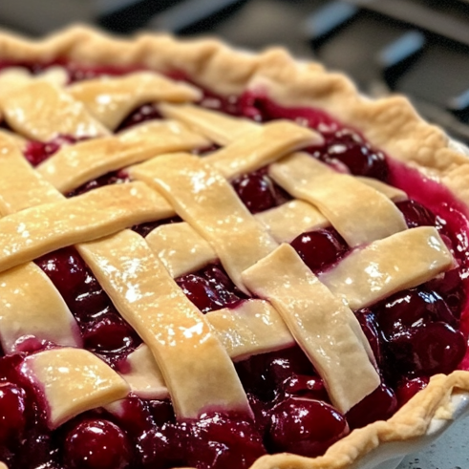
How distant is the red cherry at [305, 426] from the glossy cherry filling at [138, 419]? 48 mm
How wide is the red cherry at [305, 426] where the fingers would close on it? 22 mm
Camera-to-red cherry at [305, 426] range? 563 mm
